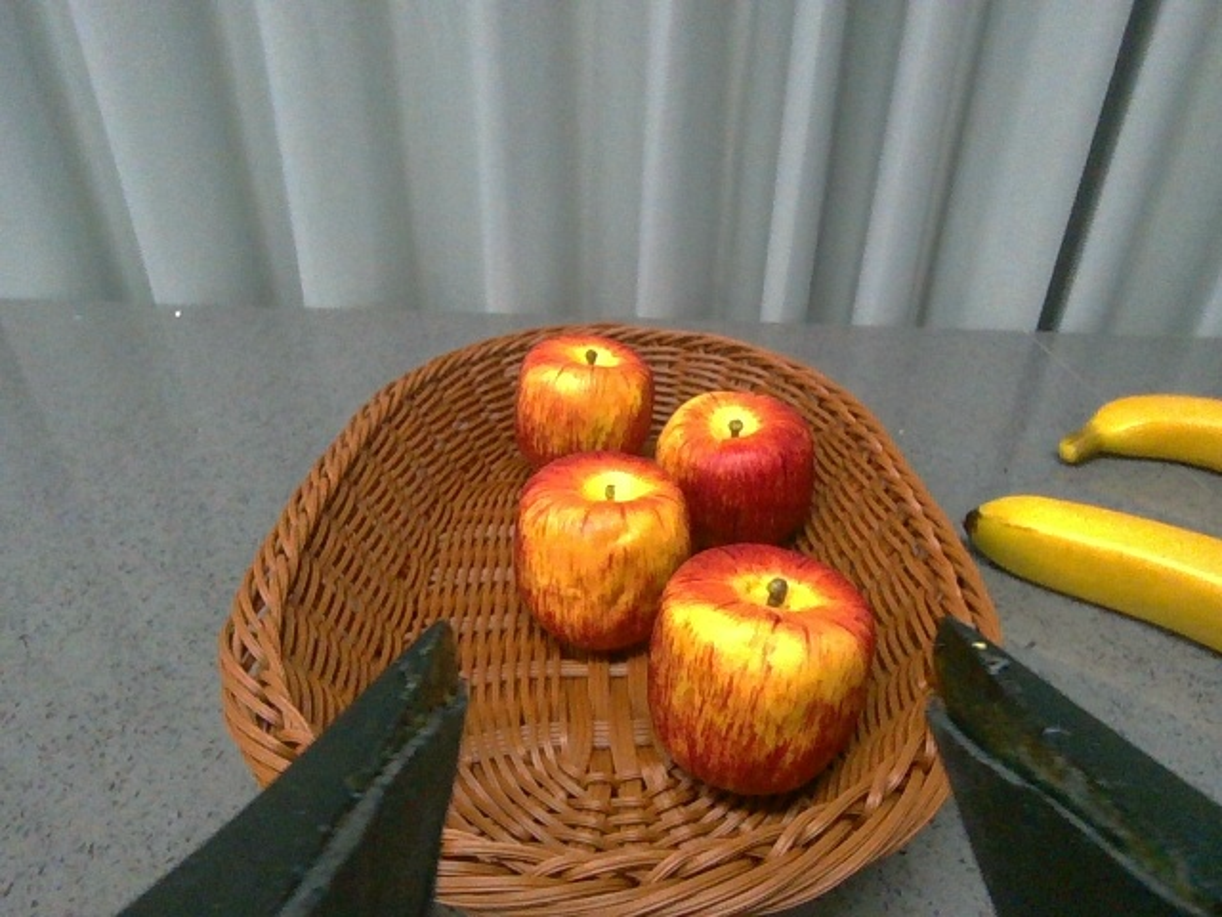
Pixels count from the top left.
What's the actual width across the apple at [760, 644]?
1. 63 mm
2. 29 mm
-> 1
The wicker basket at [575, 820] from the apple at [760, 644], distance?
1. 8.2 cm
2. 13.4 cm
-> 1
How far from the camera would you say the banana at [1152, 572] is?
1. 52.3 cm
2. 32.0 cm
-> 2
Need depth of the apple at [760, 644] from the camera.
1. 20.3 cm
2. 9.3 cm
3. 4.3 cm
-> 1
